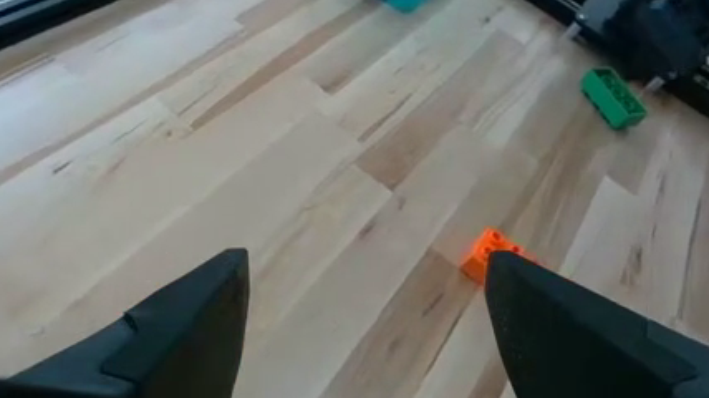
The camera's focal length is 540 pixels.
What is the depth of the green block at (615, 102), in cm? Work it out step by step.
Physical span ~ 6.9 cm
Opposite edges: (590, 70), (633, 124)
Span in the image = sqrt((633 - 590)**2 + (124 - 70)**2) = 69 px
Depth = focal length * physical span / span in the image = 540 * 6.9 / 69 = 54.0 cm
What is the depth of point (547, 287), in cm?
8.7
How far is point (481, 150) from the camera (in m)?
0.457
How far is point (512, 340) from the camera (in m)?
0.094
